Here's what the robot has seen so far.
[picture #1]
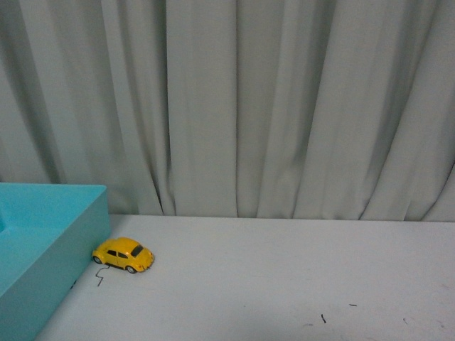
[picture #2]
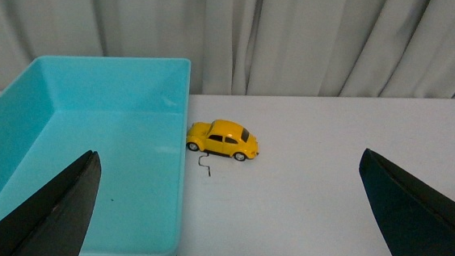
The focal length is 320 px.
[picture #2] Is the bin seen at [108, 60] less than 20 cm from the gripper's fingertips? No.
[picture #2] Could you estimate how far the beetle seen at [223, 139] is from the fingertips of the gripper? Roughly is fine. Approx. 36 cm.
